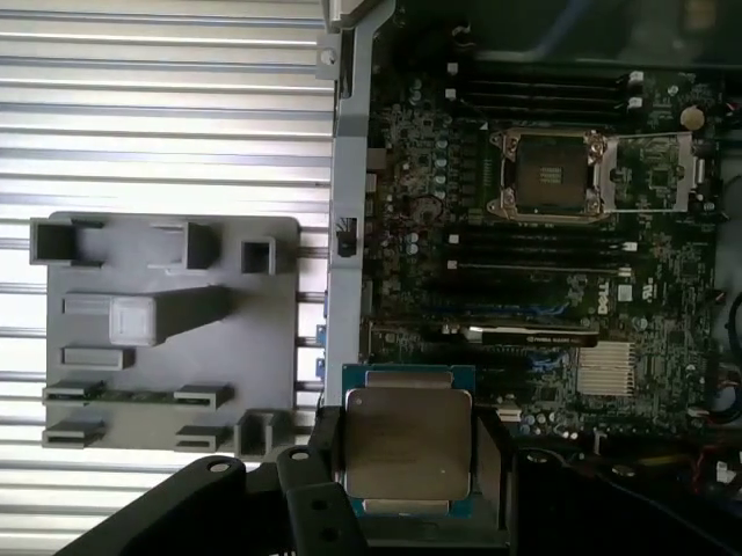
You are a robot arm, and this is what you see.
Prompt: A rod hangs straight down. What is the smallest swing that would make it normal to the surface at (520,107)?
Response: 2°

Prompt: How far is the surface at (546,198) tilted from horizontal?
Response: 3°

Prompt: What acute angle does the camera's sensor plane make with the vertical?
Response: 89°

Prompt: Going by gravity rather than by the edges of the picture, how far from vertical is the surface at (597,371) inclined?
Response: 86°

